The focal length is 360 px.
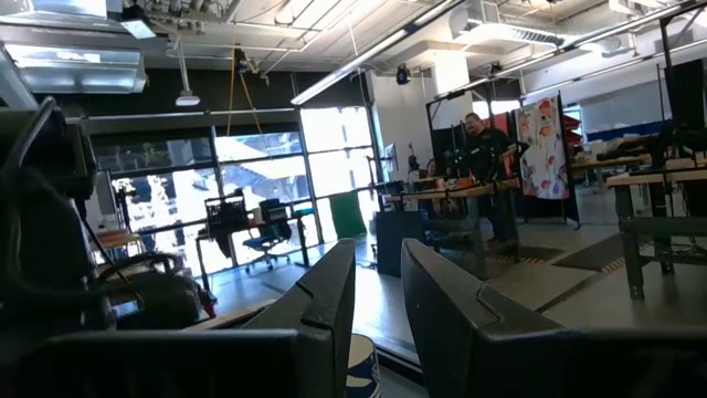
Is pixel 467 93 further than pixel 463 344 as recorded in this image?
Yes

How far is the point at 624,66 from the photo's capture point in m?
3.763

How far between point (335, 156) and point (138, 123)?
208.6 centimetres

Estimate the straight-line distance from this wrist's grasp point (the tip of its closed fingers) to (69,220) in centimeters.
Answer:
20.9

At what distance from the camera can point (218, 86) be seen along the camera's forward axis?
3.789m

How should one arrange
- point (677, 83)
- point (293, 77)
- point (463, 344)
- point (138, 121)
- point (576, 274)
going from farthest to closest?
point (293, 77) → point (138, 121) → point (576, 274) → point (677, 83) → point (463, 344)

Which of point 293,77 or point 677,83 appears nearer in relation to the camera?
point 677,83

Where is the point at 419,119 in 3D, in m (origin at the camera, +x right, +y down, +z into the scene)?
(0.826, -0.970, 4.412)

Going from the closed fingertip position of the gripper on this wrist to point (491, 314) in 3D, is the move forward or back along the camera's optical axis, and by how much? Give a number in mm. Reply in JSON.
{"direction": "back", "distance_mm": 45}

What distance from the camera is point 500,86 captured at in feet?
14.493

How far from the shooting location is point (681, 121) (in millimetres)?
1467

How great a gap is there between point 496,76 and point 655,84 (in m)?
1.529

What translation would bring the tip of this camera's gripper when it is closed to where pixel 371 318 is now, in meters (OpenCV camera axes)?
(0.104, 0.659, 1.942)

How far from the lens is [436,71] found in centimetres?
428.2

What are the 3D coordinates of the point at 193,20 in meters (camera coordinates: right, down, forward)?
(-1.119, -1.270, 2.545)

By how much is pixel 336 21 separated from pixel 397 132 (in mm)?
1545

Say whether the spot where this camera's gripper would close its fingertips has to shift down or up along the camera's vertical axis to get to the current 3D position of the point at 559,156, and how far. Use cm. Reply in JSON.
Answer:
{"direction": "up", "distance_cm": 32.3}

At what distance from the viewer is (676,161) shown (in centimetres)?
145.4

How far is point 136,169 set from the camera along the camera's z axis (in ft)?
10.819

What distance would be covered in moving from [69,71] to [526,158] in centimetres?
357.3

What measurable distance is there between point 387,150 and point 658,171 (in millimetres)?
3042

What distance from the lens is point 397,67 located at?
14.219 feet

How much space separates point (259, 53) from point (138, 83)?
110.4 centimetres

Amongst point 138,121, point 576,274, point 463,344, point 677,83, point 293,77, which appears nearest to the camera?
point 463,344

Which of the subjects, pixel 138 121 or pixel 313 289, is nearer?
pixel 313 289

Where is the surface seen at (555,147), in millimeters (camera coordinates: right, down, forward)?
(1458, -371, 2570)

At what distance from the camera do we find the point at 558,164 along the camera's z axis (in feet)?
8.384
